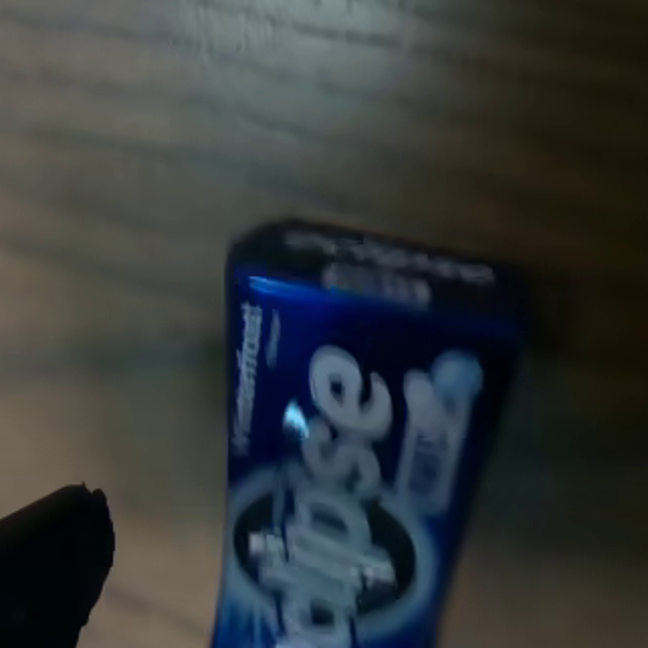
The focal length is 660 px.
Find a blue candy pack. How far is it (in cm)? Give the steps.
Location: (368, 449)
Opposite edges: (229, 432), (494, 443)
Size in the image = sqrt((494 - 229)^2 + (443 - 432)^2) = 265 px
Real size: about 3.6 cm
Distance from the camera = focal length * real size / size in the image = 660 * 3.6 / 265 = 9.0 cm
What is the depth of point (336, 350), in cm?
8.2
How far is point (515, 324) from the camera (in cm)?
8.0
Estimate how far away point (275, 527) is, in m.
0.094
